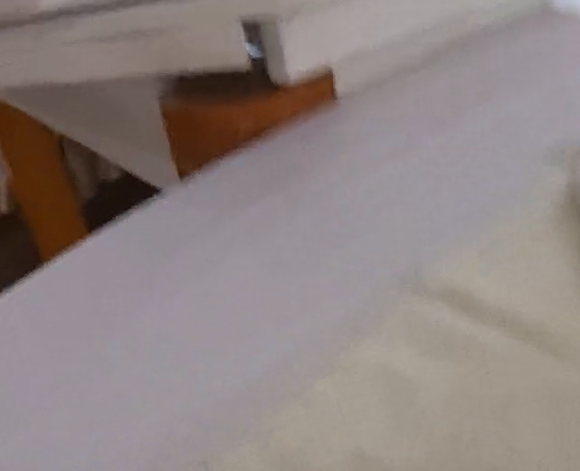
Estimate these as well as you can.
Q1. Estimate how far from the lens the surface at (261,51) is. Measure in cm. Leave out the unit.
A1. 37.5

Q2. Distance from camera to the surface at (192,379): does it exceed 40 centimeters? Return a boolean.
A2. false

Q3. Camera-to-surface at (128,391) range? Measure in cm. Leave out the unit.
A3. 23.8

